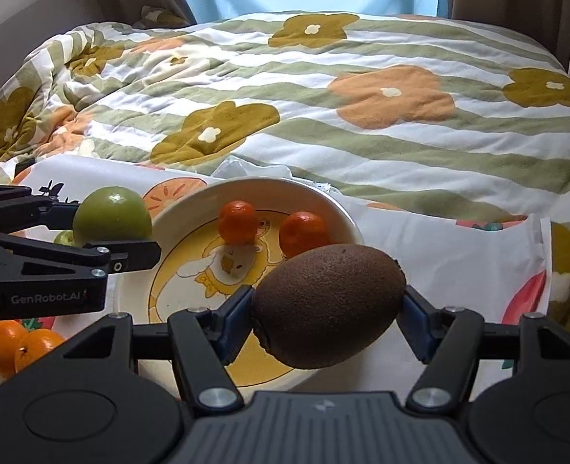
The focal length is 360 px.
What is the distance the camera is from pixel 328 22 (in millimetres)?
1041

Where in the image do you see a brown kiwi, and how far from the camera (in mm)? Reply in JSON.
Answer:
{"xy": [328, 311], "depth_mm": 117}

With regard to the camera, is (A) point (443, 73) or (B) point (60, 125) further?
(B) point (60, 125)

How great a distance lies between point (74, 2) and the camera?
1291mm

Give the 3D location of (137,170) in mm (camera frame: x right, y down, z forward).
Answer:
(-190, -76, 438)

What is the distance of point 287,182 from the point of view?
1.036 feet

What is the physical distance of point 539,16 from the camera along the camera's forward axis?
0.893 m

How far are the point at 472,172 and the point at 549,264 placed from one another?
384 mm

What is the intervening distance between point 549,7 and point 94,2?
80.61 inches

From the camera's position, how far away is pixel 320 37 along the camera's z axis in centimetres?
100.2

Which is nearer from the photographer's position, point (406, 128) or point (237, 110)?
point (406, 128)

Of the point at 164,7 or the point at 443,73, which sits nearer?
the point at 443,73

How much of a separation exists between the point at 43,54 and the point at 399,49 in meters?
1.171

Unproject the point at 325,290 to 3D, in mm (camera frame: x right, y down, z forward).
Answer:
(13, 19, 120)

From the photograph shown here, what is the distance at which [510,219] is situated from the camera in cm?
48.4

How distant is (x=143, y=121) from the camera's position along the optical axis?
0.923 metres

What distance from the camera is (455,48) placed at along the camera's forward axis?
0.833 meters

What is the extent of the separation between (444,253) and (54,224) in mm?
297
